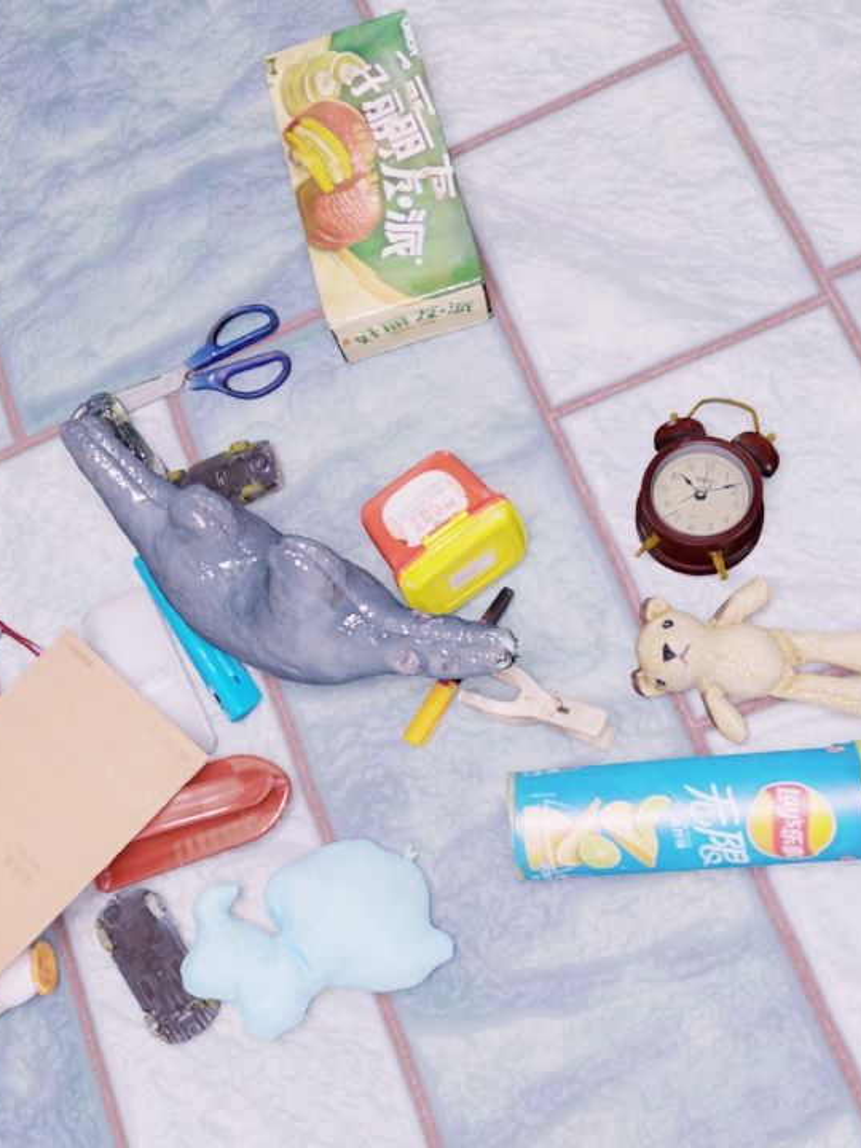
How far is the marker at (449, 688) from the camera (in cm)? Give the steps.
Opposite edges: (506, 588), (411, 744)
True size across the view ≈ 12.2 cm
Apparent size = √((506 − 411)² + (744 − 588)²) = 183 px
Focal length ≈ 1460 px
Depth = focal length × true size / apparent size = 1460 × 12.2 / 183 = 97.3 cm
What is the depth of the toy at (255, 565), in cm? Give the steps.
Opposite edges: (61, 432), (513, 663)
True size across the view ≈ 33.2 cm
Apparent size = √((513 − 61)² + (663 − 432)²) = 508 px
Depth = focal length × true size / apparent size = 1460 × 33.2 / 508 = 95.4 cm
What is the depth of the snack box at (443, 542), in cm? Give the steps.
Opposite edges: (397, 589), (511, 503)
True size across the view ≈ 9.4 cm
Apparent size = √((511 − 397)² + (589 − 503)²) = 143 px
Depth = focal length × true size / apparent size = 1460 × 9.4 / 143 = 96.0 cm
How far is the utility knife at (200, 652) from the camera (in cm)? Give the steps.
Opposite edges: (134, 556), (248, 716)
True size across the view ≈ 13.7 cm
Apparent size = √((248 − 134)² + (716 − 556)²) = 196 px
Depth = focal length × true size / apparent size = 1460 × 13.7 / 196 = 102.1 cm
